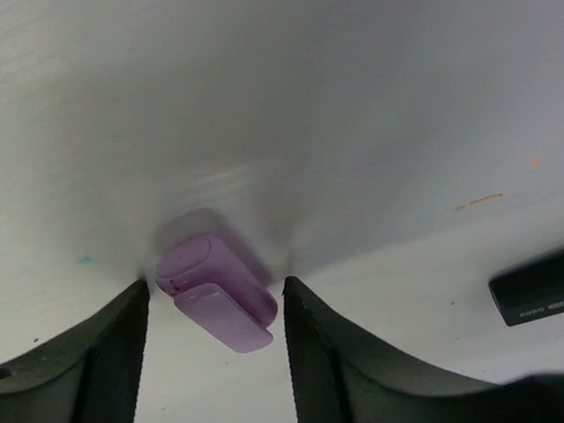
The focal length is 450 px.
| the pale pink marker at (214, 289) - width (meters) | 0.023 |
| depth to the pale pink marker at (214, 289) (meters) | 0.127 |
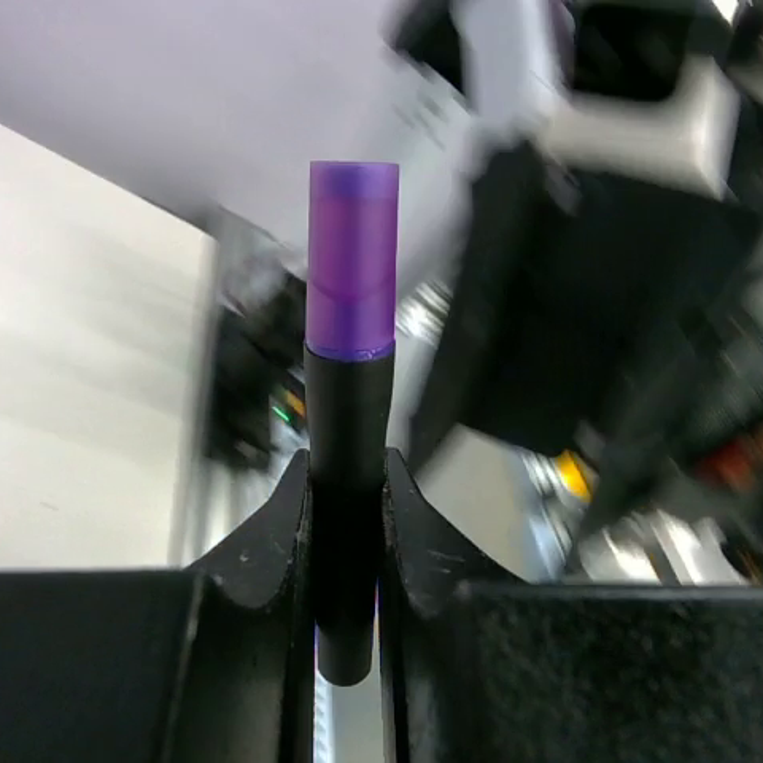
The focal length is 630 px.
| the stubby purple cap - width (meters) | 0.014 |
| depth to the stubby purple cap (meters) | 0.096 |
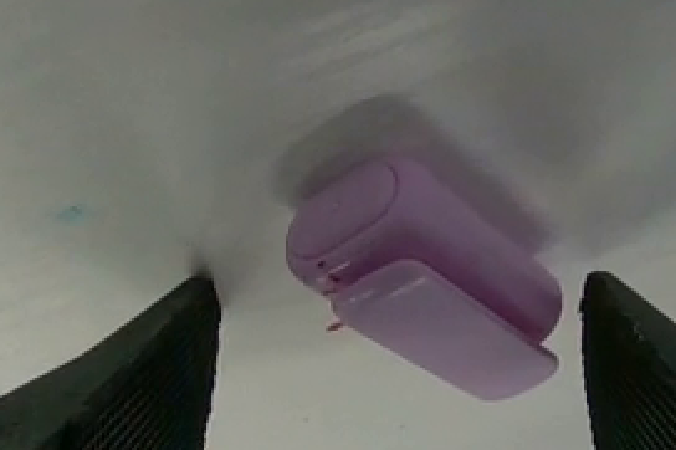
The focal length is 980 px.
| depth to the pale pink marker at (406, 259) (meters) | 0.125 |
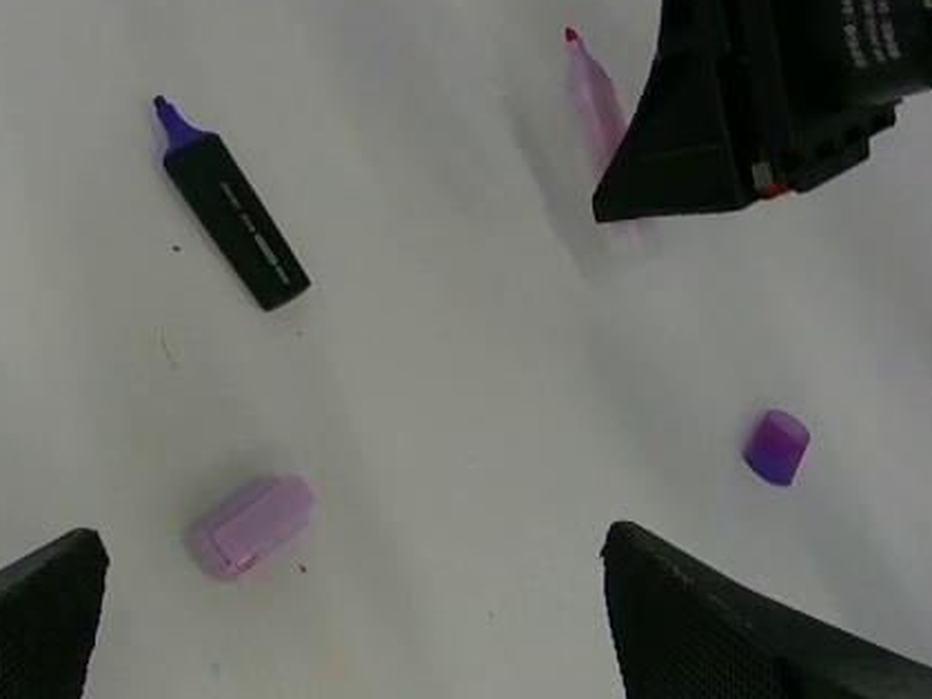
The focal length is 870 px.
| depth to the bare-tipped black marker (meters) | 0.346 |
